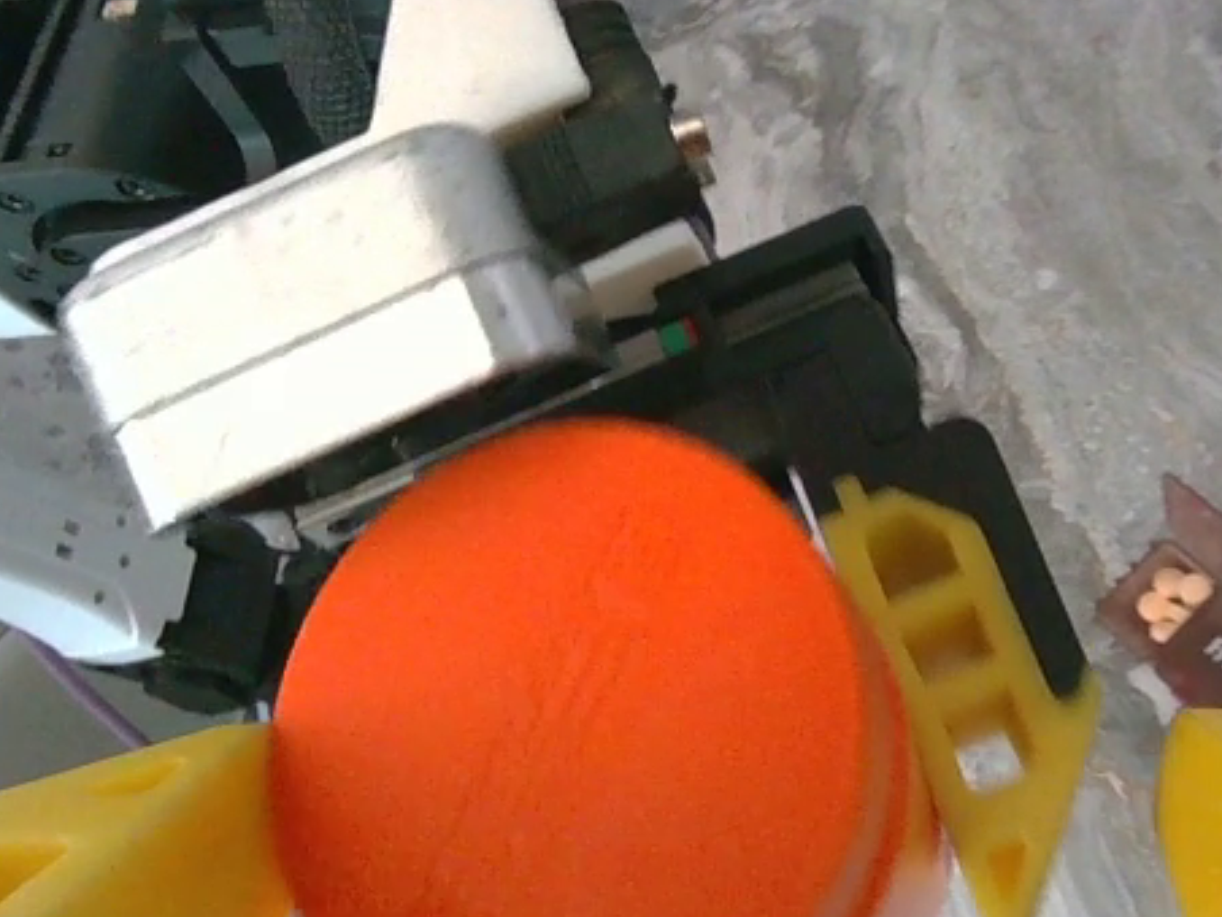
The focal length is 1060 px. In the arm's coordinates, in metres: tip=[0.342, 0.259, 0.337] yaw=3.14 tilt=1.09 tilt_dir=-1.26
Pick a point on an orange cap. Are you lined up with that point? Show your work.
Orange cap: pixel (593, 766)
Where the gripper would land, going straight down: (732, 769)
Offset right in the image ≈ -0.001 m
Offset up in the image ≈ -0.003 m
Image right, in the arm's axes = (cos(yaw), sin(yaw)) = (cos(3.14), sin(3.14)) = (-1.000, 0.002)
Image up, in the arm's axes = (-sin(yaw), cos(yaw)) = (-0.002, -1.000)
Move = offset right * image right + offset up * image up = -0.001 * (-1.000, 0.002) + (-0.003) * (-0.002, -1.000) = (0.001, 0.003) m
Goal = tip + move = (0.342, 0.259) + (0.001, 0.003) = (0.343, 0.262) m
Distance to move = sqrt(0.001^2 + 0.003^2) = 0.003 m
Lined up (within 0.02 m)? 0.003 < 0.02, so yes
